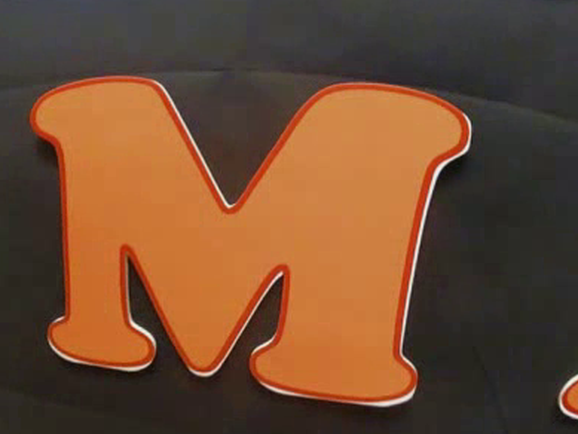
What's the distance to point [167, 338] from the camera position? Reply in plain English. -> Looking through the camera, point [167, 338] is about 394 millimetres away.
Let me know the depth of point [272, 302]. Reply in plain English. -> Point [272, 302] has a depth from the camera of 373 millimetres.
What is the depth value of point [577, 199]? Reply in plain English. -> By my estimate, point [577, 199] is 339 millimetres from the camera.
